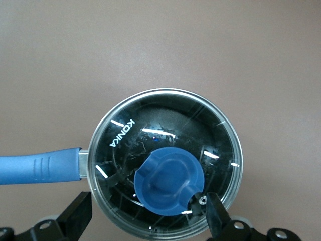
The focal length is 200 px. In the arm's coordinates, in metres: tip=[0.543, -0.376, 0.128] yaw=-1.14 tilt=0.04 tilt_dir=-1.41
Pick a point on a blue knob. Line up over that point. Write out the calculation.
Blue knob: at (169, 179)
Going straight down, the gripper lands at: (149, 194)
Gap right in the image ≈ 0.017 m
Gap up in the image ≈ 0.010 m
Image right, in the arm's axes = (cos(yaw), sin(yaw)) = (cos(-1.14), sin(-1.14)) = (0.418, -0.909)
Image up, in the arm's axes = (-sin(yaw), cos(yaw)) = (0.909, 0.418)
Move = gap right × image right + gap up × image up = 0.017 × (0.418, -0.909) + 0.010 × (0.909, 0.418) = (0.016, -0.011) m
New position = tip + move = (0.543, -0.376) + (0.016, -0.011) = (0.559, -0.387) m
Distance to move = √(0.016² + (-0.011)²) = 0.019 m
Lined up already (within 0.02 m)? 0.019 < 0.02, so yes
